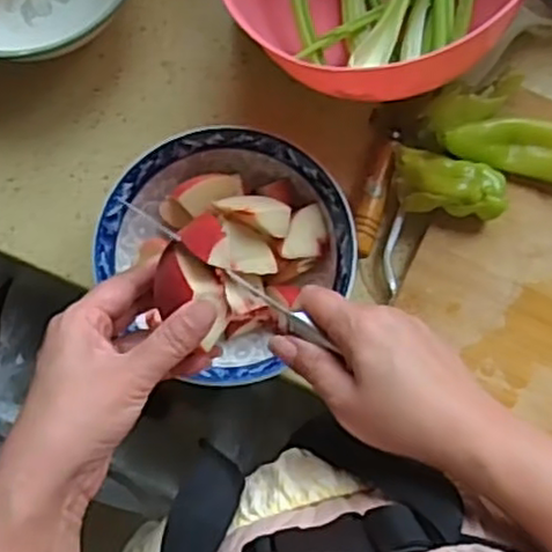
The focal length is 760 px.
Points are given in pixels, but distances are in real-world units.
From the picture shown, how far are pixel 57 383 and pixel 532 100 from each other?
0.39 m

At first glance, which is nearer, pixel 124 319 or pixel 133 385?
pixel 133 385

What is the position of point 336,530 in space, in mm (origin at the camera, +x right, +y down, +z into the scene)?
(27, 115, 351)

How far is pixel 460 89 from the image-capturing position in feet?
1.80

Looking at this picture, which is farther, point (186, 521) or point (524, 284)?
point (524, 284)

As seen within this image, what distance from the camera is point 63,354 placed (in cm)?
38.6

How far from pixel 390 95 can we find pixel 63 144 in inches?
10.12

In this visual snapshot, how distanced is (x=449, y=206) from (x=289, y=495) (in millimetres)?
232

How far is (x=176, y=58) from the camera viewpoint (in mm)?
586

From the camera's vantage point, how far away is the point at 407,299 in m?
0.54

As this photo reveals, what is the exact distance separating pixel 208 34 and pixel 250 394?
0.28 m

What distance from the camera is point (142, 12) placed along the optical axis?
1.931 ft

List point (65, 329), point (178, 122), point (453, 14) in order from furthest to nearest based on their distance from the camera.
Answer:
point (178, 122)
point (453, 14)
point (65, 329)

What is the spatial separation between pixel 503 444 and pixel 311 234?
0.709 feet

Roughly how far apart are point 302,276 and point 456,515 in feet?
0.69

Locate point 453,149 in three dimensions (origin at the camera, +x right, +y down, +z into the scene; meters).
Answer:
(0.123, -0.088, 0.521)

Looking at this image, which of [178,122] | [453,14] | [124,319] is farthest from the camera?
[178,122]

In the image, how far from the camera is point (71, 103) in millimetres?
585

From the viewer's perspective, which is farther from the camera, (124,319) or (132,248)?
(132,248)

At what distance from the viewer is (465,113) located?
0.53m

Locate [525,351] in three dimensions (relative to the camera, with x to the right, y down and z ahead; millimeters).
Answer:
(174, 52, 531)

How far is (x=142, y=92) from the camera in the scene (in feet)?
1.92

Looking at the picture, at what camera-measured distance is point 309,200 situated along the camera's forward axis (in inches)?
21.00
